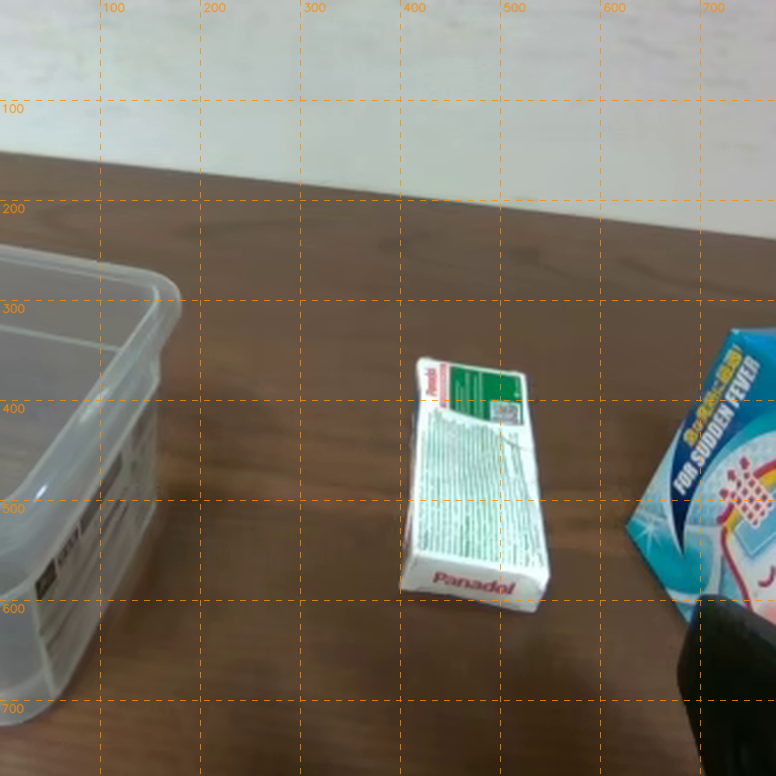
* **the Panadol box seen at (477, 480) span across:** 5.0 cm
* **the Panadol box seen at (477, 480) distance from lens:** 29.5 cm
